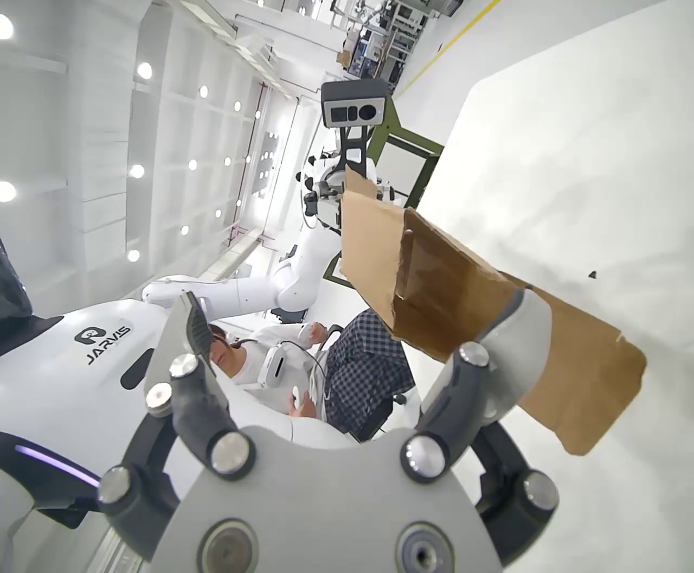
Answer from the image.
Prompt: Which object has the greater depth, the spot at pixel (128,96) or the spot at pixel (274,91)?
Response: The spot at pixel (274,91)

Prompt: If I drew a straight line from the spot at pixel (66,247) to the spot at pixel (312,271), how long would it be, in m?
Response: 4.90 m

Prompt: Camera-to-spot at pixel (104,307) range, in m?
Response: 0.38 m

